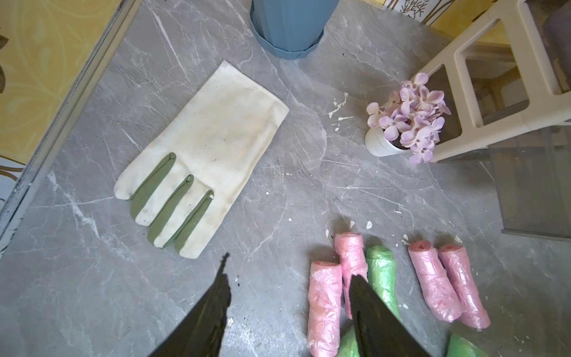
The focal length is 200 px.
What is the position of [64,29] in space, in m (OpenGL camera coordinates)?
(-0.324, 0.195, -0.289)

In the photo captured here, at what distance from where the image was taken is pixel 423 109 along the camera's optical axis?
0.837ft

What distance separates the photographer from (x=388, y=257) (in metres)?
0.277

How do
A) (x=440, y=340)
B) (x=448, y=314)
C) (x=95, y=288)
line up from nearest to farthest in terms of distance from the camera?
1. (x=95, y=288)
2. (x=448, y=314)
3. (x=440, y=340)

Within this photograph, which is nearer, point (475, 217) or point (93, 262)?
point (93, 262)

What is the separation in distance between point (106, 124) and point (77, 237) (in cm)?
14.2

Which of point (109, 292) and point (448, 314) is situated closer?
point (109, 292)

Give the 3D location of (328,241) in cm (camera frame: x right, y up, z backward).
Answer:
(6.2, -9.6, -30.0)

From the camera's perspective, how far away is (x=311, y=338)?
0.244m

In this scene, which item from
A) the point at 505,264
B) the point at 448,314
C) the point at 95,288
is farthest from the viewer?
the point at 505,264

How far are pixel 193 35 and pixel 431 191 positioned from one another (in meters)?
0.474

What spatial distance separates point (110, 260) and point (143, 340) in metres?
0.098

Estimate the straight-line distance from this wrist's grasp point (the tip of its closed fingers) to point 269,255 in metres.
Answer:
0.197

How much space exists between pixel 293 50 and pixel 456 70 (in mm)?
248

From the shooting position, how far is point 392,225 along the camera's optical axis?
32.4 cm

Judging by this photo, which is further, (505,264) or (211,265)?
(505,264)

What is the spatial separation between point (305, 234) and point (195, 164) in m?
0.184

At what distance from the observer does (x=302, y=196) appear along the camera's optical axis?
12.10 inches

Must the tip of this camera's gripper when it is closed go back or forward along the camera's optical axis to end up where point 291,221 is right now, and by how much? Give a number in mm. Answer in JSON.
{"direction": "forward", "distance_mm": 201}

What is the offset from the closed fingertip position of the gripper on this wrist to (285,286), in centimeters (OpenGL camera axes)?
(-0.3, -9.7, -18.2)

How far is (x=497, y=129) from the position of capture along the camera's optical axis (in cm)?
24.4

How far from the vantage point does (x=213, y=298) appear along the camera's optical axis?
77 mm

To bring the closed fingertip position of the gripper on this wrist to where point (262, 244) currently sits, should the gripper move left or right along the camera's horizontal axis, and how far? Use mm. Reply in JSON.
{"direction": "left", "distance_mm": 36}

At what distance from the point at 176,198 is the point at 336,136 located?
258 mm

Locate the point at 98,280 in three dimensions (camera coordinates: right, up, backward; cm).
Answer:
(-22.9, -12.1, -24.1)

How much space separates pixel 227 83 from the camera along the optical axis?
1.037ft

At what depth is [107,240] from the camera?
251 mm
